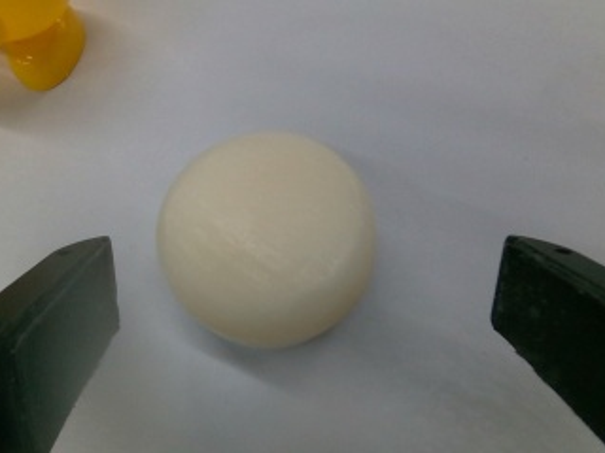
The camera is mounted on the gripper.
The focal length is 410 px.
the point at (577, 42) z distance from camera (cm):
18.5
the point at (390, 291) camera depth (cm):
14.6
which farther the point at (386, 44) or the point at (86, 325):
point at (386, 44)
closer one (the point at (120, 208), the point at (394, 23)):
point at (120, 208)
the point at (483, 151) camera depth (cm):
16.6
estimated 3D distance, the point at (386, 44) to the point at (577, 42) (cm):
7.9
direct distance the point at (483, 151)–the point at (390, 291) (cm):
6.8
